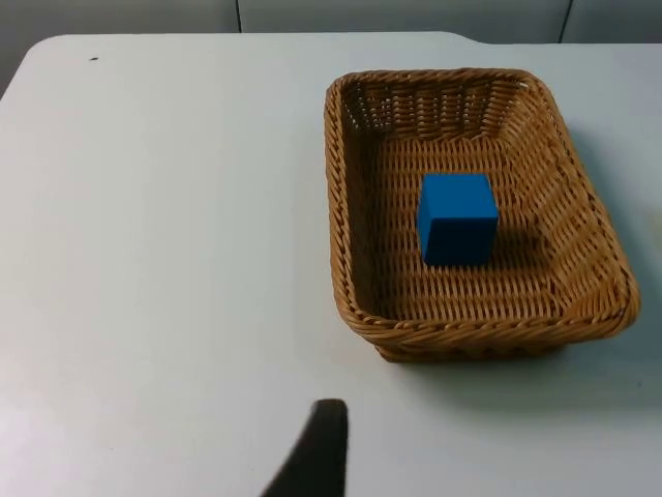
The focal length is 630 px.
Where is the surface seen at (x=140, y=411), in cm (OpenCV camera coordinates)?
(-13.4, 10.4, 43.8)

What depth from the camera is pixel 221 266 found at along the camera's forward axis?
52.4 cm

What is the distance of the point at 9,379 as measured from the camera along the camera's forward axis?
0.456m

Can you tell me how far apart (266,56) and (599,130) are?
1.220 ft

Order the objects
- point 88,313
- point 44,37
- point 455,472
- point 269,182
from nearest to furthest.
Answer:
point 455,472, point 88,313, point 269,182, point 44,37

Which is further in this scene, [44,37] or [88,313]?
[44,37]

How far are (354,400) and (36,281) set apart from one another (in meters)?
0.276

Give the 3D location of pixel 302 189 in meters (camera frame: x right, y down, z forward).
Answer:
(-0.030, -0.065, 0.585)

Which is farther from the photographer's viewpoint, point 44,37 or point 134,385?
point 44,37

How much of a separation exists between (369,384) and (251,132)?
31.0 cm

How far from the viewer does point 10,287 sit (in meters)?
0.512

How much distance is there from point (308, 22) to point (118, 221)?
15.86 inches

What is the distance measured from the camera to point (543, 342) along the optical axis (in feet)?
1.322

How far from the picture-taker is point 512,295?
1.609ft

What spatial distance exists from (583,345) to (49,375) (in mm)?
389

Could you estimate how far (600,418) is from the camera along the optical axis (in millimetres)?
433

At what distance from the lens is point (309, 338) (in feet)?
1.562

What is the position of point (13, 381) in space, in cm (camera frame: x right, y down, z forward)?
(-22.8, 8.6, 45.5)

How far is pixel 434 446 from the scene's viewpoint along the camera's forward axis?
1.377ft

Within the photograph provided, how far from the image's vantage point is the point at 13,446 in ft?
1.386

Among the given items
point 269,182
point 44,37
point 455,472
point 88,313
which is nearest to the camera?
point 455,472

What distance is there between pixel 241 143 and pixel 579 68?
1.269ft

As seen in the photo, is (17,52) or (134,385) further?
(17,52)
